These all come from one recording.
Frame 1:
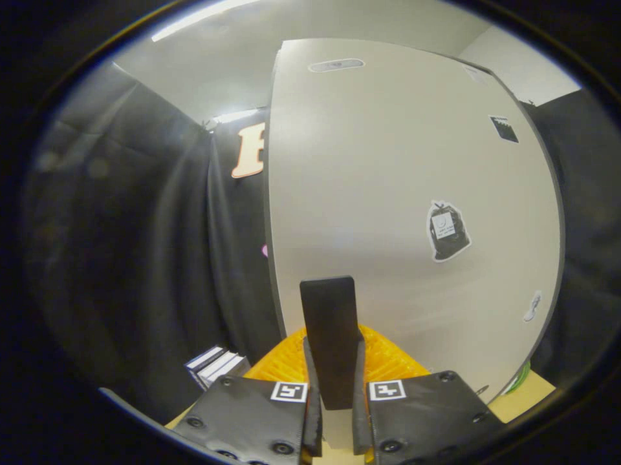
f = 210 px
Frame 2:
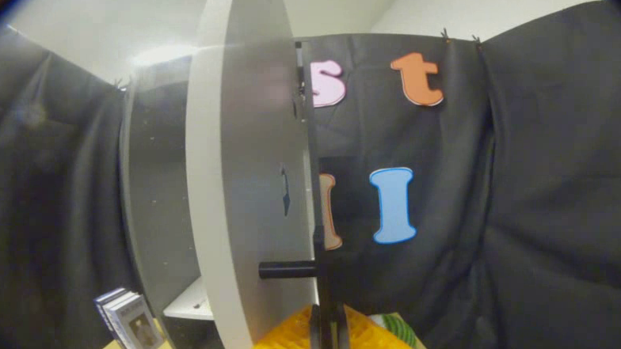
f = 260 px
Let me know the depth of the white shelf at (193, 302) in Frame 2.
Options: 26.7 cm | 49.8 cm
49.8 cm
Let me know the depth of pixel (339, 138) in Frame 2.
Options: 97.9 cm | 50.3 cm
97.9 cm
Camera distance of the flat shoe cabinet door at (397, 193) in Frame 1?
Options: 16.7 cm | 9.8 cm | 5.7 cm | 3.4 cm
16.7 cm
